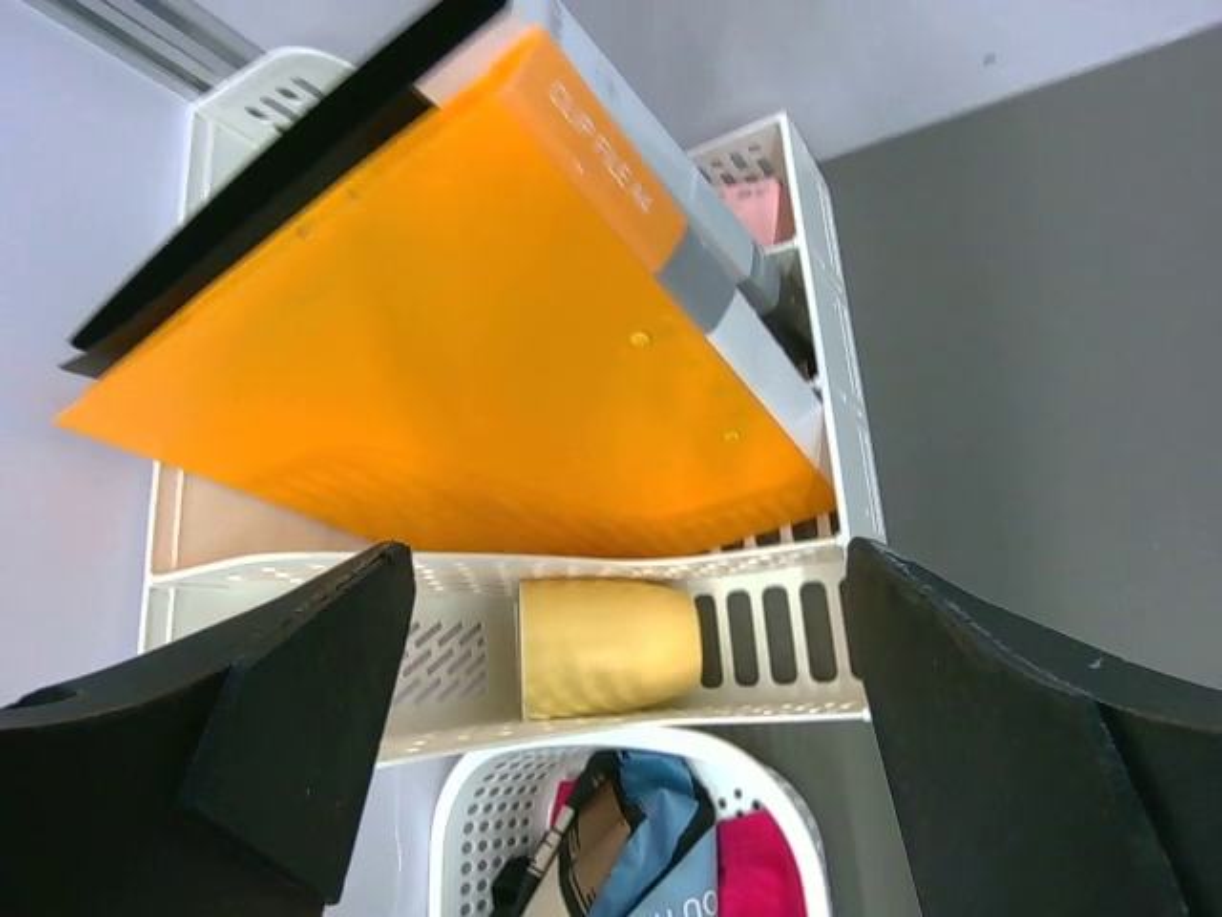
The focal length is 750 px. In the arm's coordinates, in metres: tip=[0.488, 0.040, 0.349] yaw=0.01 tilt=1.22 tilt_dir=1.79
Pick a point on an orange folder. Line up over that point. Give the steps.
Orange folder: pixel (461, 358)
Spot straight below the gripper: (911, 638)
Offset right in the picture ≈ -0.114 m
Offset up in the picture ≈ 0.097 m
Picture right, in the arm's axes = (cos(yaw), sin(yaw)) = (cos(0.01), sin(0.01)) = (1.000, 0.010)
Picture up, in the arm's axes = (-sin(yaw), cos(yaw)) = (-0.010, 1.000)
Move = offset right × picture right + offset up × picture up = -0.114 × (1.000, 0.010) + 0.097 × (-0.010, 1.000) = (-0.115, 0.096) m
Goal = tip + move = (0.488, 0.040) + (-0.115, 0.096) = (0.373, 0.136) m
Distance to move = √((-0.115)² + 0.096²) = 0.150 m
Lined up before moving (within 0.02 m)? 0.150 ≥ 0.02, so no
